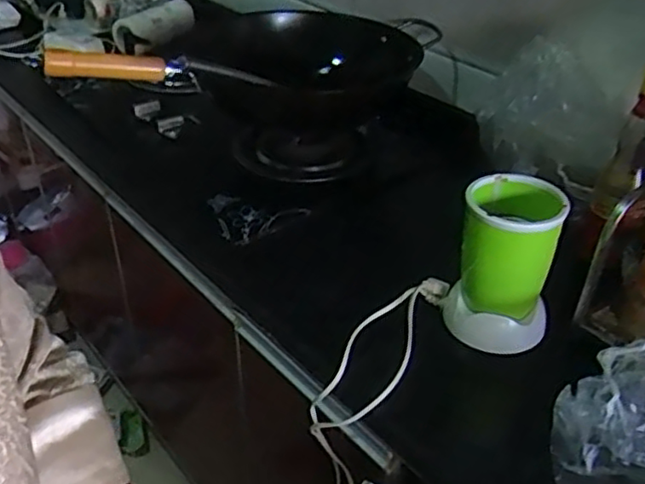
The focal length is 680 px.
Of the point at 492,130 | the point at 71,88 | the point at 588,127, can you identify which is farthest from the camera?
the point at 71,88

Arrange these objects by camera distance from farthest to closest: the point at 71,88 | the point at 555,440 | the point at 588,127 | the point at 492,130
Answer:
the point at 71,88
the point at 492,130
the point at 588,127
the point at 555,440

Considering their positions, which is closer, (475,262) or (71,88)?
(475,262)

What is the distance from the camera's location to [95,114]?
1.212 meters

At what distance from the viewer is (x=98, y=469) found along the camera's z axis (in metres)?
0.334

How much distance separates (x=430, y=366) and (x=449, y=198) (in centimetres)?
28.6

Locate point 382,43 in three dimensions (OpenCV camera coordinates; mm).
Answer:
(97, -320, 1093)

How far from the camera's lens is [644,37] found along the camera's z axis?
35.42 inches

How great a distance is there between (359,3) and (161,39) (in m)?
0.463

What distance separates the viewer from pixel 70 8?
4.779ft

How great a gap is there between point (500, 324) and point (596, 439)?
0.630 feet

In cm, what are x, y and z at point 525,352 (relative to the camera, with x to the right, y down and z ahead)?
(22.1, 12.0, 74.1)

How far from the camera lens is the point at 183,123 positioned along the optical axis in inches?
41.92

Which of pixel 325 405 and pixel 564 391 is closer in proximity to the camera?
pixel 564 391

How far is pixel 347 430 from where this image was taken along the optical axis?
0.730 meters

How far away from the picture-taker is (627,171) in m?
0.800

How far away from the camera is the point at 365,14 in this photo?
1143 millimetres

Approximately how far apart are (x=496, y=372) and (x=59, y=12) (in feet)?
4.050

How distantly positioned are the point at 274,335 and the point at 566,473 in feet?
1.105

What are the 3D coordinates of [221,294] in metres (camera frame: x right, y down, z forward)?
(-0.129, 0.067, 0.865)

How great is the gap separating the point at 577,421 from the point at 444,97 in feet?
2.196

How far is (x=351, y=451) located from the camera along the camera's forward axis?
2.422 feet

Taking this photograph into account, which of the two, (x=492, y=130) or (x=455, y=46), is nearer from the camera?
(x=492, y=130)
